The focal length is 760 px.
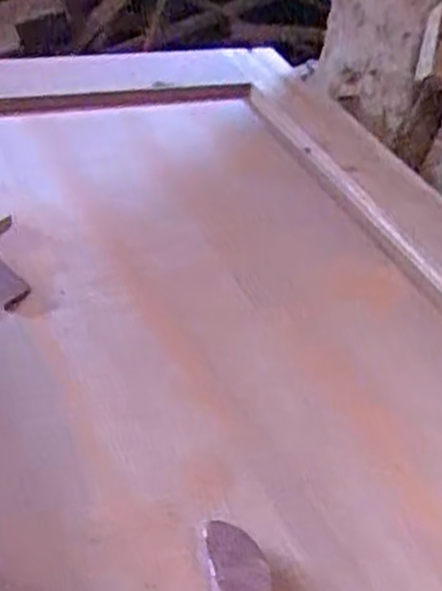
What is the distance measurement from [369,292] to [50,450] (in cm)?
39.6

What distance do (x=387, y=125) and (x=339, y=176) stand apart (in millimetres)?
315

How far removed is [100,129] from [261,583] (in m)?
0.715

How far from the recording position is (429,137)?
1.254m

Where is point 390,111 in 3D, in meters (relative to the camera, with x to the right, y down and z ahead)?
(0.255, -0.271, 1.271)

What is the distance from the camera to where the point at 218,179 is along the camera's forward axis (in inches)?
44.57

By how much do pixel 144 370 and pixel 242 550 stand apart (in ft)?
0.685

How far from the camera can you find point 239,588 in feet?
1.594

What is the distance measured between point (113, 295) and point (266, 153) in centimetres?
45.8

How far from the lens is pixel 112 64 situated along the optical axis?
1159 millimetres

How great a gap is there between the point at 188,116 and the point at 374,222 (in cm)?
32.2

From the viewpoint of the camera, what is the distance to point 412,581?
0.524 metres

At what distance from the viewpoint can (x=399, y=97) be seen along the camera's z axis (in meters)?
1.243

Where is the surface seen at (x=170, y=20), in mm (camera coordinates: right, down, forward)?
(-115, -569, 1759)

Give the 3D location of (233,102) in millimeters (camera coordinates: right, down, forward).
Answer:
(13, -264, 1153)

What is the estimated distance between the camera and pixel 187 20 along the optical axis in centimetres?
173.9

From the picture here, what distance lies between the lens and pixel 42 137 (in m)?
1.011

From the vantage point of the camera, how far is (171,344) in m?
0.698
